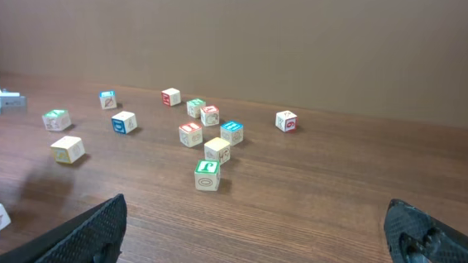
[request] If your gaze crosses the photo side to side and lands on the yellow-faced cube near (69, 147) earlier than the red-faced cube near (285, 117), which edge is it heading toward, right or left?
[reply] right
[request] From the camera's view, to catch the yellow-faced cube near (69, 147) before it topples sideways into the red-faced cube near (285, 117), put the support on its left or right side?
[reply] right
